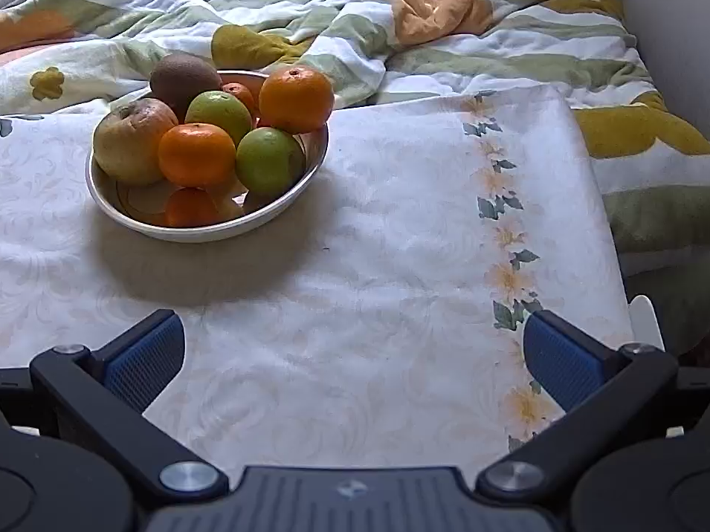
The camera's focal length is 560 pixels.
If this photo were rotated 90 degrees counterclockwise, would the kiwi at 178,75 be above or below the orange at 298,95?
below
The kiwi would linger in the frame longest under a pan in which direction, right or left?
left
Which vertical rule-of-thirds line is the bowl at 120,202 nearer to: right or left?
left
